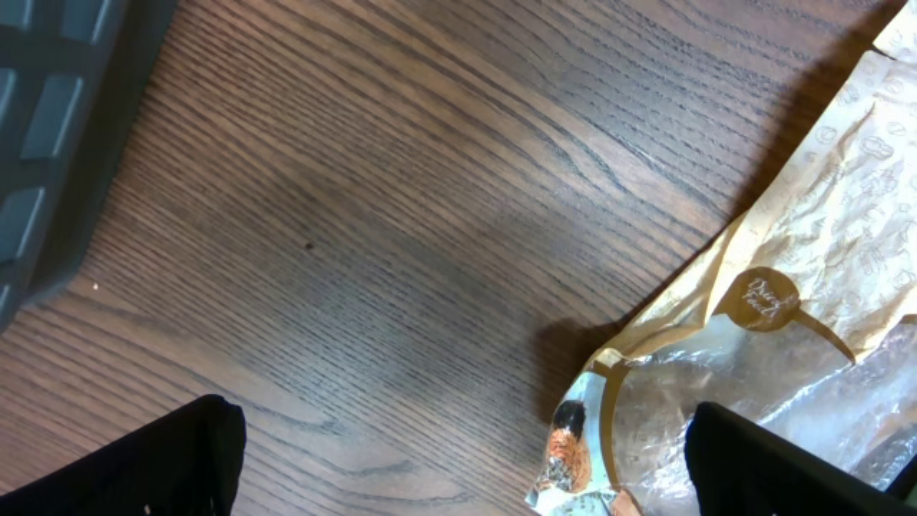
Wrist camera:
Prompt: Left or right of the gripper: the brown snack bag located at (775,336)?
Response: right

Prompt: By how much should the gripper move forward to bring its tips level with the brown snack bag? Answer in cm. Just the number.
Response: 6.1

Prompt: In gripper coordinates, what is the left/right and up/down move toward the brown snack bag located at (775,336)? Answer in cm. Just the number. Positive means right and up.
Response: (10.9, -2.2)

